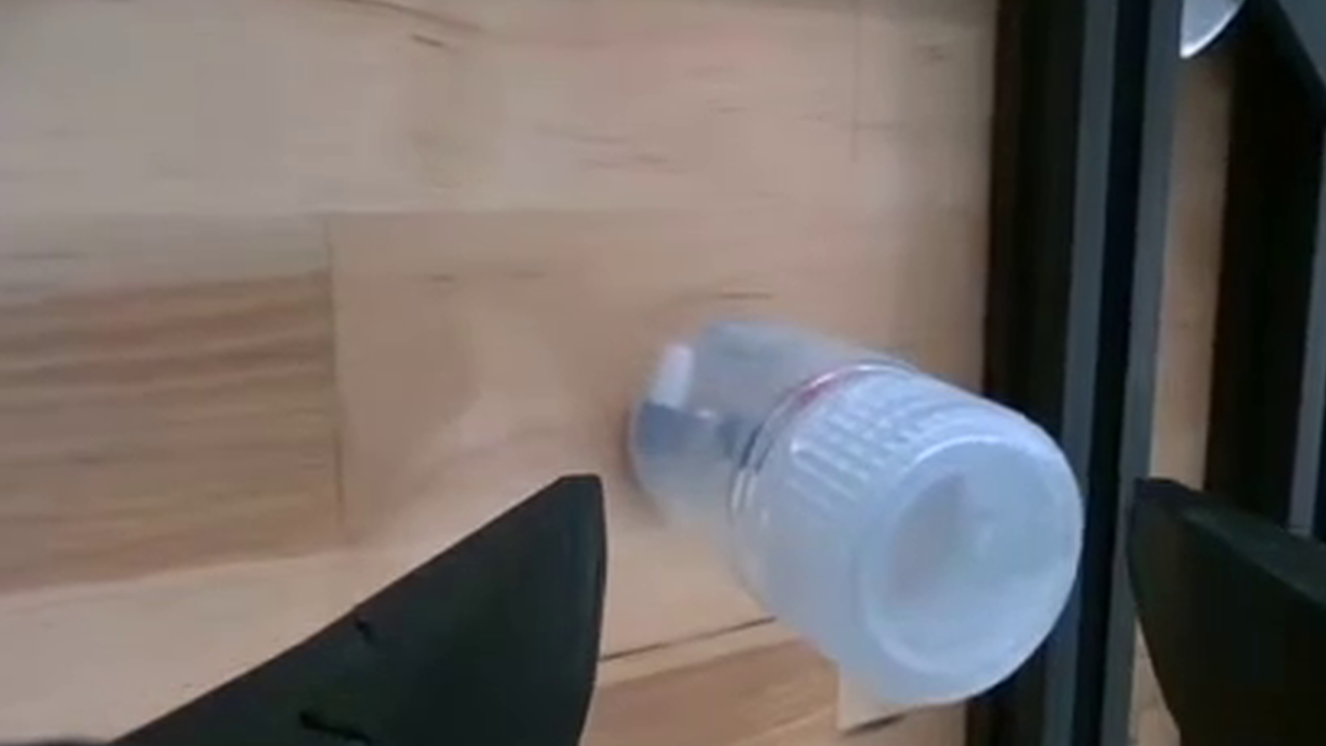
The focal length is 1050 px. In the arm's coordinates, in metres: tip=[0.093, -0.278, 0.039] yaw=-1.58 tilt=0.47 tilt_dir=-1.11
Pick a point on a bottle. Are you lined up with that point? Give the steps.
Bottle: at (876, 491)
Spot straight below the gripper: (884, 515)
Gap right in the picture ≈ -0.004 m
Gap up in the picture ≈ 0.004 m
Picture right, in the arm's axes = (cos(yaw), sin(yaw)) = (cos(-1.58), sin(-1.58)) = (-0.009, -1.000)
Picture up, in the arm's axes = (-sin(yaw), cos(yaw)) = (1.000, -0.009)
Move = gap right × picture right + gap up × picture up = -0.004 × (-0.009, -1.000) + 0.004 × (1.000, -0.009) = (0.004, 0.004) m
New position = tip + move = (0.093, -0.278) + (0.004, 0.004) = (0.097, -0.274) m
Distance to move = √(0.004² + 0.004²) = 0.006 m
Lined up (within 0.02 m)? 0.006 < 0.02, so yes
